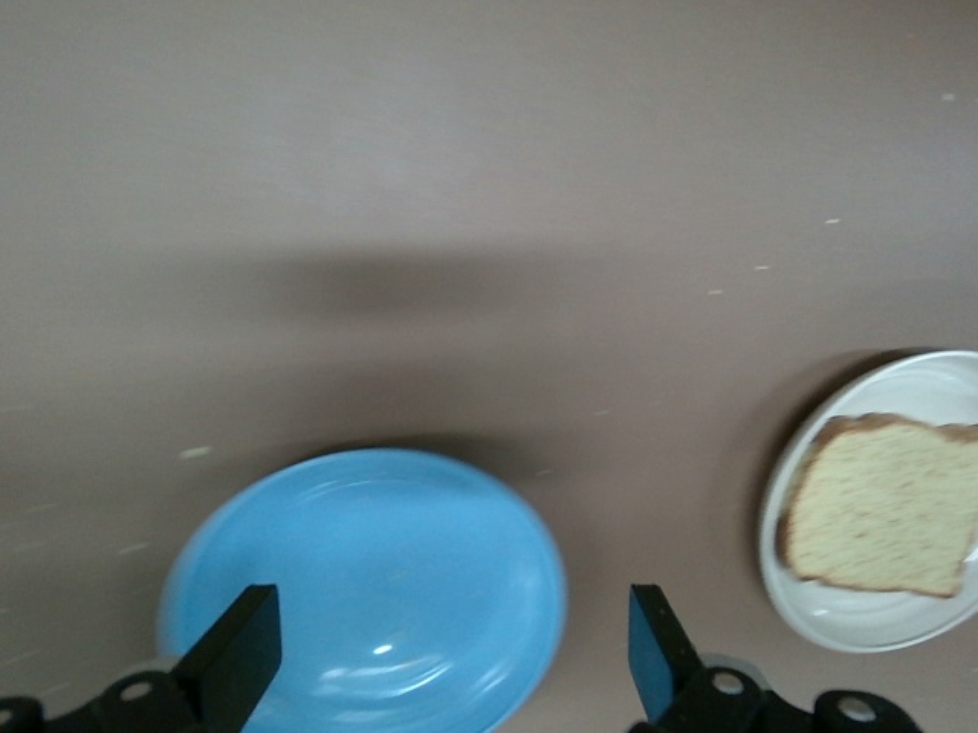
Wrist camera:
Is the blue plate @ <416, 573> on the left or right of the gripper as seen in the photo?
left
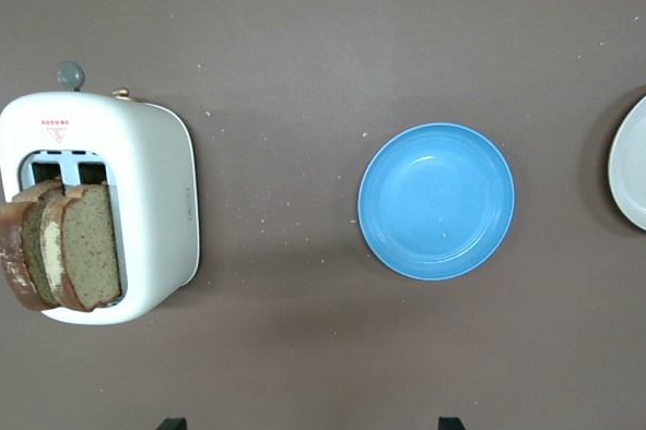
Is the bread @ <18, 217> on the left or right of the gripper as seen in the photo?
left
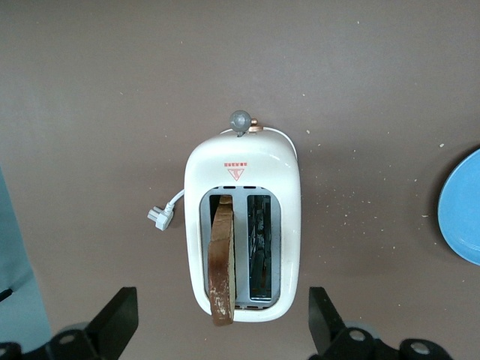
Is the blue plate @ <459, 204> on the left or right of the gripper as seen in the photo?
right
